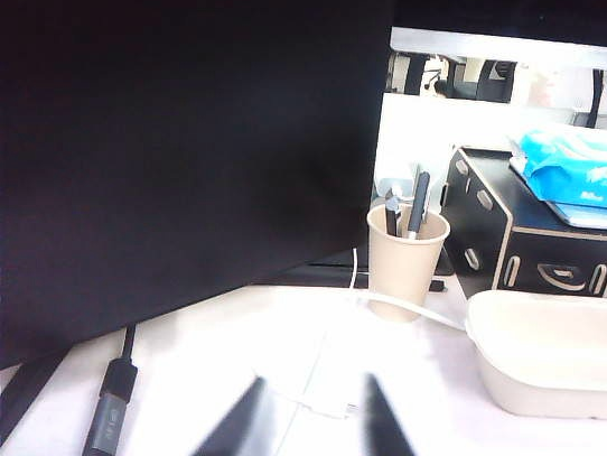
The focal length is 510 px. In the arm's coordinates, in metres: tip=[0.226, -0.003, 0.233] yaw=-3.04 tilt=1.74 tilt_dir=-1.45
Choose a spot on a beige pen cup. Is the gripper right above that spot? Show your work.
Beige pen cup: pixel (401, 264)
Where the gripper would land: below the picture
Error right in the picture ≈ 0.052 m
Error up in the picture ≈ 0.317 m
Picture right, in the arm's axes = (cos(yaw), sin(yaw)) = (cos(-3.04), sin(-3.04)) = (-0.995, -0.101)
Picture up, in the arm's axes = (-sin(yaw), cos(yaw)) = (0.101, -0.995)
Move = error right × picture right + error up × picture up = 0.052 × (-0.995, -0.101) + 0.317 × (0.101, -0.995) = (-0.020, -0.321) m
Target = tip + move = (0.226, -0.003) + (-0.020, -0.321) = (0.206, -0.324) m
Length of the move = √((-0.020)² + (-0.321)²) = 0.322 m
Lined up (within 0.02 m)? 0.322 ≥ 0.02, so no
